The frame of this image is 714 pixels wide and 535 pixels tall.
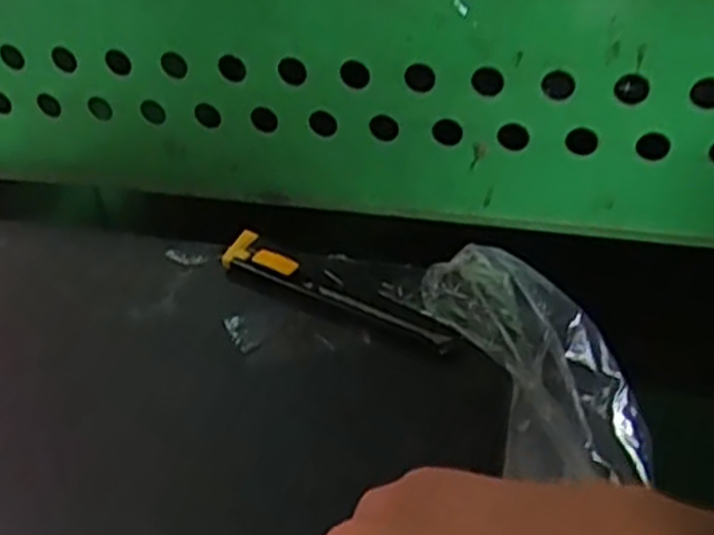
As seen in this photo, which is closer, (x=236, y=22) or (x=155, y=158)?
(x=236, y=22)

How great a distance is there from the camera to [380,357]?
1.585 feet

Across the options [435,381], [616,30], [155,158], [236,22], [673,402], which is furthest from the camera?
[673,402]

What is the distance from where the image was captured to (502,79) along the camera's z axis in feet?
2.00

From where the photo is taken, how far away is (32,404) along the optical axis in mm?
464

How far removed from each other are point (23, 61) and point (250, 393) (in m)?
0.41

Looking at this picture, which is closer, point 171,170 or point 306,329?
point 306,329

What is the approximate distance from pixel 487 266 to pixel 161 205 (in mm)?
345

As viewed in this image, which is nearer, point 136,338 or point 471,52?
point 136,338

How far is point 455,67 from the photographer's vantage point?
60.7 cm

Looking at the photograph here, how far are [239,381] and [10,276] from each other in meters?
0.19

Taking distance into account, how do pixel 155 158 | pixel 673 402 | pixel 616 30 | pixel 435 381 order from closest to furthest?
pixel 435 381
pixel 616 30
pixel 155 158
pixel 673 402

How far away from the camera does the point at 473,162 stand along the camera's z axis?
662 mm

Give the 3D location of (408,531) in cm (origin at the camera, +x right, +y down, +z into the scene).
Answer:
(1.3, 6.9, 22.1)

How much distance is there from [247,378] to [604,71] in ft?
1.08

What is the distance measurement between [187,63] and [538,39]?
0.879 ft

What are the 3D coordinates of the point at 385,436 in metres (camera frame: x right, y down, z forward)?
(0.015, 0.086, 0.435)

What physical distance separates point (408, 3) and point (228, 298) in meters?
0.24

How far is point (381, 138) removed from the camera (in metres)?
0.67

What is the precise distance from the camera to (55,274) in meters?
0.55

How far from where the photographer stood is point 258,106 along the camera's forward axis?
67.7 cm

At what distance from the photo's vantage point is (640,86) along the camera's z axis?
1.954 ft

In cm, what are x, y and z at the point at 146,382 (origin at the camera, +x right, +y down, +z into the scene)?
(-11.6, 6.4, 46.8)
